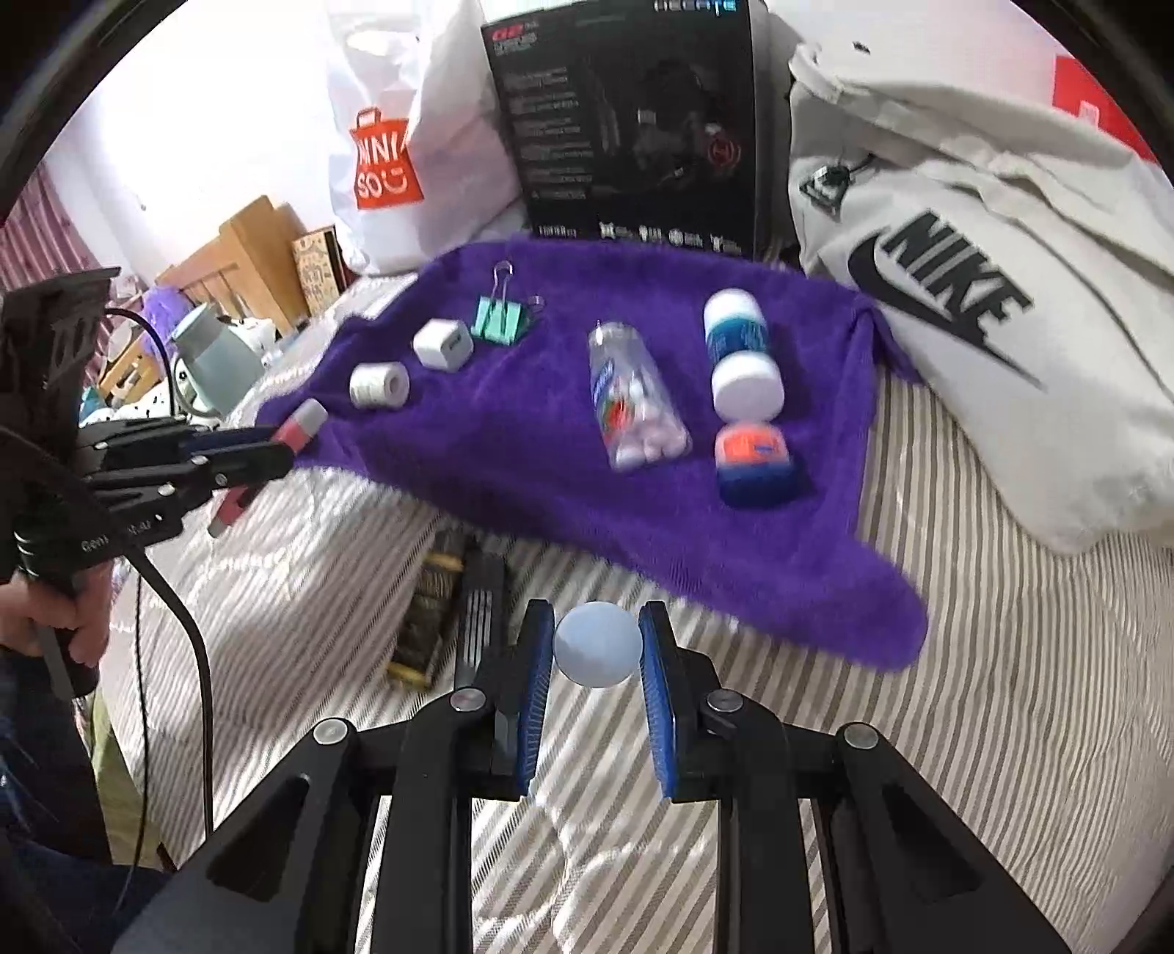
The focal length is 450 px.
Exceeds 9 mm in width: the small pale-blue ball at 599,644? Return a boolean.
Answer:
True
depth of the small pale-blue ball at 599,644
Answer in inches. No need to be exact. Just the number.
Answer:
4
